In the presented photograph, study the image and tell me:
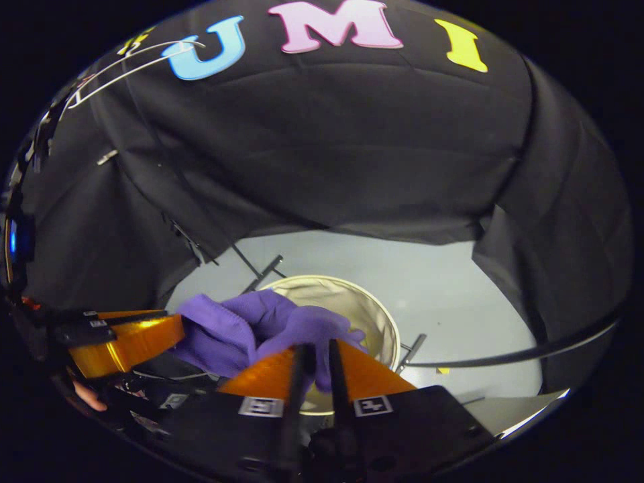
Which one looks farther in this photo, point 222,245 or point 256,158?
point 222,245

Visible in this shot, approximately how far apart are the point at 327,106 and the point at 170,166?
0.718 m

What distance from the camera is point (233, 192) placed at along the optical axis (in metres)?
0.881

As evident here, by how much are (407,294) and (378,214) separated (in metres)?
0.428

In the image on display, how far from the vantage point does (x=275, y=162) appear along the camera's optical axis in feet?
2.355

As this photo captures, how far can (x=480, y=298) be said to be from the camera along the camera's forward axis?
79.3 cm

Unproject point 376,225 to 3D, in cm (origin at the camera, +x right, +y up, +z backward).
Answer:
(25.8, 8.8, -99.5)

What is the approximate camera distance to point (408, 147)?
0.630m

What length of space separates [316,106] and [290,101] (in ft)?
0.257

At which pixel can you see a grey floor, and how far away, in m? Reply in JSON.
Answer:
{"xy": [447, 282], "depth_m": 0.883}

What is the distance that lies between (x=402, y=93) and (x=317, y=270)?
2.990ft

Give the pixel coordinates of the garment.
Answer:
(246,325)

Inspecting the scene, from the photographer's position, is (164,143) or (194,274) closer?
(164,143)

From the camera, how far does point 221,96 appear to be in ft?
1.578

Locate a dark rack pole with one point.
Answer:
(508, 359)

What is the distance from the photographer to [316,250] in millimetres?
1096

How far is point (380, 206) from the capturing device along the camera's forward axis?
2.916ft

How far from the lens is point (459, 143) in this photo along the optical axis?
1.893ft

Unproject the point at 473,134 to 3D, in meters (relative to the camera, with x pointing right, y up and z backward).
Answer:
(0.531, 0.426, -0.526)

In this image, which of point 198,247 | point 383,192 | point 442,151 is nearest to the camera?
point 442,151

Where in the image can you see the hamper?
(370,308)
